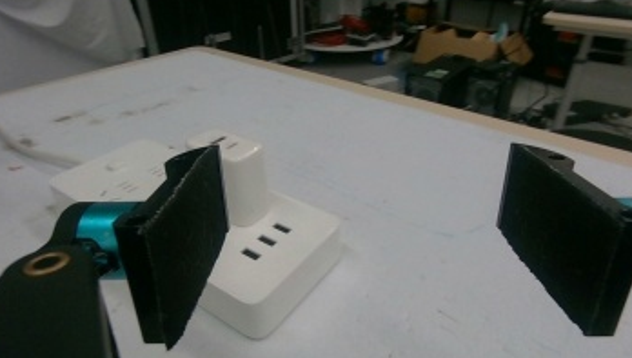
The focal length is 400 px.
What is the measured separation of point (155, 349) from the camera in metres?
0.21

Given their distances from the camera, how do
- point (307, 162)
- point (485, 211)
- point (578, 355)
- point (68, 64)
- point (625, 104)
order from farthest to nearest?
point (68, 64) > point (625, 104) > point (307, 162) > point (485, 211) > point (578, 355)

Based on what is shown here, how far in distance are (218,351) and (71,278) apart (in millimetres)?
164

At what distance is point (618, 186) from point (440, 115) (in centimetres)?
19.4

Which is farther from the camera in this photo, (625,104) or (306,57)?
(306,57)

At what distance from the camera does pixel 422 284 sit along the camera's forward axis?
0.24m

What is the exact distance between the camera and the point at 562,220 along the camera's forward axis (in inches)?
3.20

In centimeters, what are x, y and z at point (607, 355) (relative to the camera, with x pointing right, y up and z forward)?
(15.4, -9.3, 19.8)

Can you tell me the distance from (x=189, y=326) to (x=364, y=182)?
184 mm

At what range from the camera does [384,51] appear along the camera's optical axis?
116.03 inches

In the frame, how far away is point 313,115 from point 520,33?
2.53 meters

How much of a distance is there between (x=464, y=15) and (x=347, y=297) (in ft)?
10.66

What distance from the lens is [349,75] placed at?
8.756 feet

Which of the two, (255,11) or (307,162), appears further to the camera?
(255,11)

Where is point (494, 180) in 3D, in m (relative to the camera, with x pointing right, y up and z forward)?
(0.158, -0.002, 0.342)

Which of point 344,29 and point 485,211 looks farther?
point 344,29

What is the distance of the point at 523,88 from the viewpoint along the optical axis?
240.6 cm

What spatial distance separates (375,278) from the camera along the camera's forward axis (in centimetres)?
24.9

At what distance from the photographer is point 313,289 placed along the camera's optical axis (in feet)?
0.80

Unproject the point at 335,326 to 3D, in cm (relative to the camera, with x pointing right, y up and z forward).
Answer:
(1.1, -8.3, 22.0)

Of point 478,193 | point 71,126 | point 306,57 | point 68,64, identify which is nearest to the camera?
point 478,193

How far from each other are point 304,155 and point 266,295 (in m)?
0.20

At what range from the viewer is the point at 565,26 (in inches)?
45.20
